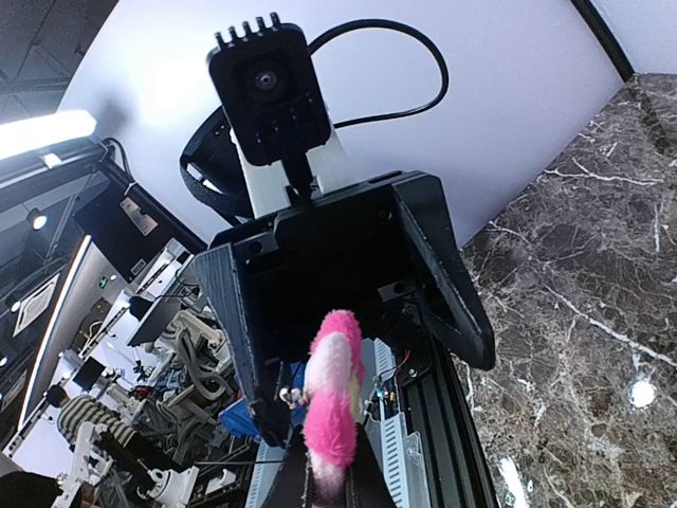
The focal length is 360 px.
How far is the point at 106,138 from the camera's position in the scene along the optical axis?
70.5 centimetres

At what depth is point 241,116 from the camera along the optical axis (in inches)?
4.94

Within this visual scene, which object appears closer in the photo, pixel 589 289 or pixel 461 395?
pixel 589 289

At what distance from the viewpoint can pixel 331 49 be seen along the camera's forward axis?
618 mm

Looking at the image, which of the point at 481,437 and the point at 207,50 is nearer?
the point at 481,437

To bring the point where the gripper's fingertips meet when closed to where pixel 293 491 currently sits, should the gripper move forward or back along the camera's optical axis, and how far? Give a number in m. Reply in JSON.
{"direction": "back", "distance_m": 0.032}

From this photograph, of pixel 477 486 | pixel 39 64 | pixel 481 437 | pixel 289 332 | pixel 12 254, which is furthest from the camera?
pixel 12 254

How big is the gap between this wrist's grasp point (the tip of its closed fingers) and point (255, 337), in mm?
40

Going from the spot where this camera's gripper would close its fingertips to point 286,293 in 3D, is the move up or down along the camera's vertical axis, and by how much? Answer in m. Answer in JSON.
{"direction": "up", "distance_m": 0.034}

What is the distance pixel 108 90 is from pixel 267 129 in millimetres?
776

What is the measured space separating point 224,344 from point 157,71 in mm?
1041

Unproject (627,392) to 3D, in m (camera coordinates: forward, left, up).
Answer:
(0.258, -0.299, -0.137)

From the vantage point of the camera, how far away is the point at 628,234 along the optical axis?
14.71 inches

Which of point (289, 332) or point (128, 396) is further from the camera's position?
point (128, 396)

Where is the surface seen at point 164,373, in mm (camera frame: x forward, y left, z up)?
(3028, 1534, -1105)

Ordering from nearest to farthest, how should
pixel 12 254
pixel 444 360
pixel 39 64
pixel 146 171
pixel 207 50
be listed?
pixel 444 360 < pixel 207 50 < pixel 146 171 < pixel 39 64 < pixel 12 254

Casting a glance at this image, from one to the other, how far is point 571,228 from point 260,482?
0.759 metres

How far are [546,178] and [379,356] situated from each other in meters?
0.487

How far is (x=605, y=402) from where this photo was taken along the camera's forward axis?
0.274 metres

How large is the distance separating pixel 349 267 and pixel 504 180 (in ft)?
2.174

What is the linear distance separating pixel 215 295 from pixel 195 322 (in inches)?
52.31

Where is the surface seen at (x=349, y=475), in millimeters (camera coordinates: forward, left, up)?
(67, -4, -47)

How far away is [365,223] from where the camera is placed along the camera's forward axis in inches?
6.22

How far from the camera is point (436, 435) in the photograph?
17.04 inches

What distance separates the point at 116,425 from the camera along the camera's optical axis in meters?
2.360

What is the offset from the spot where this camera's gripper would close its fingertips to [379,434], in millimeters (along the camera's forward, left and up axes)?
(426, -79, -231)

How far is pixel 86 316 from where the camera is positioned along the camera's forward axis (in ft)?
16.185
